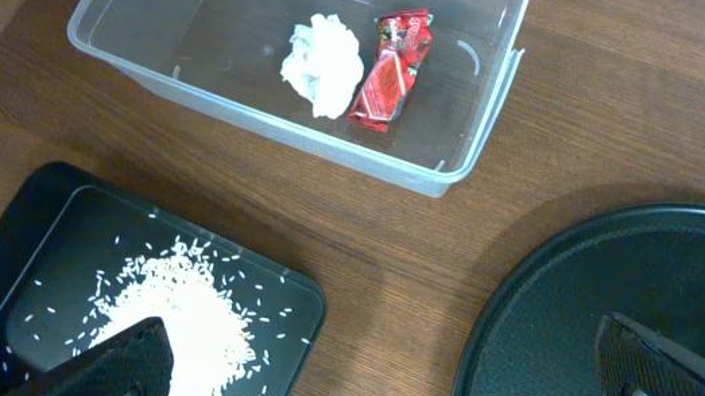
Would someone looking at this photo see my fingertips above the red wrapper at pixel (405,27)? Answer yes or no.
No.
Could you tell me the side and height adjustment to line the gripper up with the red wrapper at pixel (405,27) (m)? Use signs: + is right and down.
0.017, -0.026
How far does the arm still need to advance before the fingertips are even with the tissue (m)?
0.308
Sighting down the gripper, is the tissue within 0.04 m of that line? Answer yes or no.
No.
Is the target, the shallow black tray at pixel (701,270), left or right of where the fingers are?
right
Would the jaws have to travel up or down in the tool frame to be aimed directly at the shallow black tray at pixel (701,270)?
down
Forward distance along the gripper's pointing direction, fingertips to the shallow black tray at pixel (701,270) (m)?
0.214
